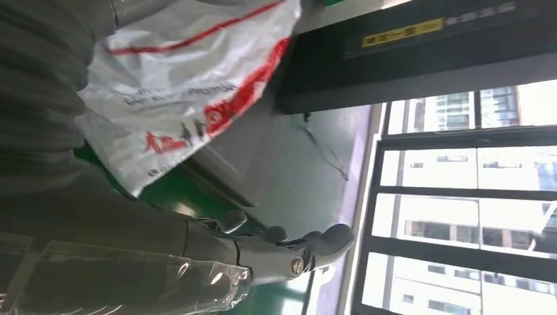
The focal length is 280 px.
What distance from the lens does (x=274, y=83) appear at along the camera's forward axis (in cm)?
39.5

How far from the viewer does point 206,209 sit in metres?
0.380

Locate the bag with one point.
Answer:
(191, 86)
